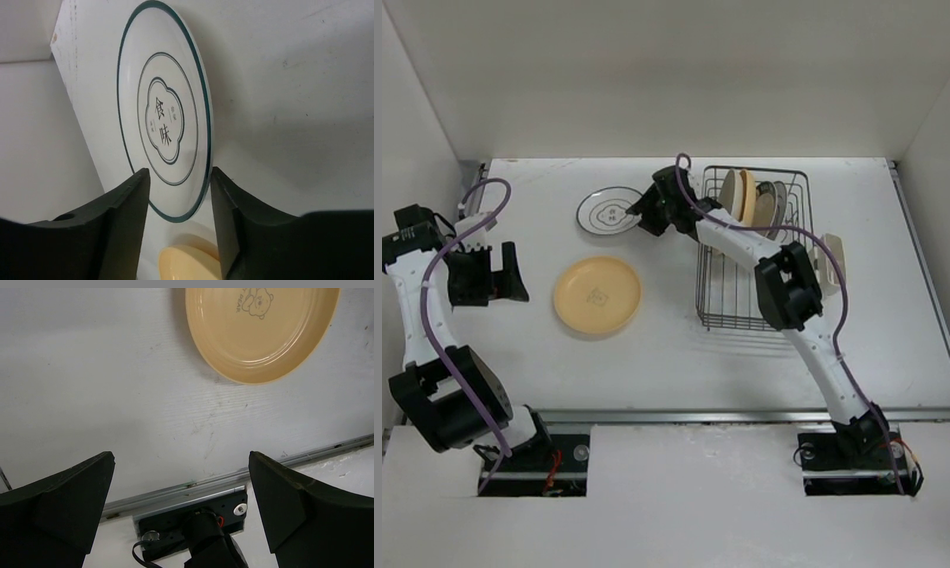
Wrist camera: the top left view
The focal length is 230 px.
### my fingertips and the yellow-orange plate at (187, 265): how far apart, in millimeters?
197 millimeters

